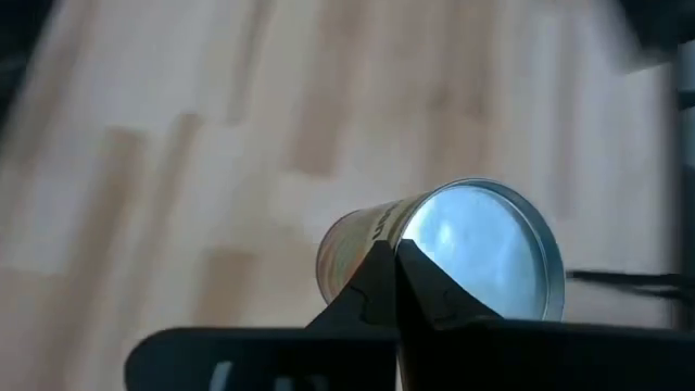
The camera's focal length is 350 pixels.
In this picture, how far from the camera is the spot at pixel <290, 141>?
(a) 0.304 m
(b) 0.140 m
(a)
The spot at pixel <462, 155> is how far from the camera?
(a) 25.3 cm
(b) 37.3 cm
(b)
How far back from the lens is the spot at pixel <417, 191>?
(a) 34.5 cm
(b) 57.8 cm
(a)
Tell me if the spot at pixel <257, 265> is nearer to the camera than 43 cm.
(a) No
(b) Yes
(b)
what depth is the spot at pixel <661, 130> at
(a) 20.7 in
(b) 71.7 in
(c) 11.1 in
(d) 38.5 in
(a)
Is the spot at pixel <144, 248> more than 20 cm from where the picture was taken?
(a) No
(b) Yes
(b)
